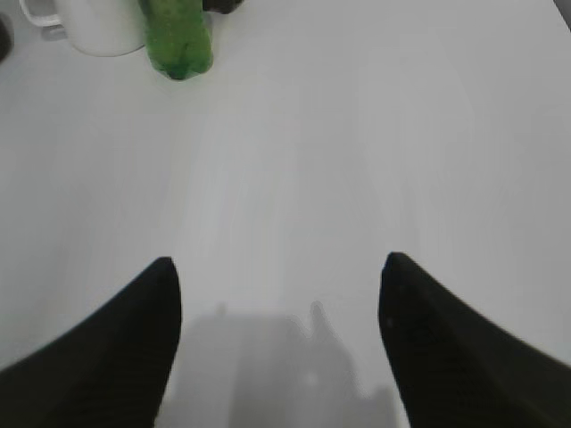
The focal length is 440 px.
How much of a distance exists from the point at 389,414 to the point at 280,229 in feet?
0.44

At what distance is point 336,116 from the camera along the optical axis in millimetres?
385

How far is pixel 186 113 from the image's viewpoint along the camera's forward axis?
38.5cm

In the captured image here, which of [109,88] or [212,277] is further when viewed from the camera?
[109,88]

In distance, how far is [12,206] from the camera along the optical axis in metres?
0.32

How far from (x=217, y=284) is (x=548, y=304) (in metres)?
0.21

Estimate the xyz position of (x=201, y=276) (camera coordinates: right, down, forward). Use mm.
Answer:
(-57, 53, 292)

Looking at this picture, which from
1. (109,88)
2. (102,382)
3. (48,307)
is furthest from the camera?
(109,88)

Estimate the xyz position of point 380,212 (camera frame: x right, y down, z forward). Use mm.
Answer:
(69, 11, 323)

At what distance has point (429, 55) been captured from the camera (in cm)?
43.7

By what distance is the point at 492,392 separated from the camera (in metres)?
0.07

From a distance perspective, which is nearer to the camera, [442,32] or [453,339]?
[453,339]

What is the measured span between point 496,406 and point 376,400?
0.20 metres

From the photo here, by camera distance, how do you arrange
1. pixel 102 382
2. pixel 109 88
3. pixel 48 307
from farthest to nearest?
pixel 109 88
pixel 48 307
pixel 102 382

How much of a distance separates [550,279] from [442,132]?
14.2cm

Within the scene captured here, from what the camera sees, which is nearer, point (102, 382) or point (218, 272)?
point (102, 382)

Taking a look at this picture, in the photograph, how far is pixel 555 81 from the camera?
1.351 feet

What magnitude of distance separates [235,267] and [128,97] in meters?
0.20

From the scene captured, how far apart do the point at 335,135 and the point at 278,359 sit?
0.19 metres

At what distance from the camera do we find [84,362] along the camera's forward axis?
7.3 cm

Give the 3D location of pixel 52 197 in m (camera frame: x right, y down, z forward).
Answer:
(-0.176, 0.000, 0.329)

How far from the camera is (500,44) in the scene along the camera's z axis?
45.0 cm

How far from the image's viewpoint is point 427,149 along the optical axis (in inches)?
14.17
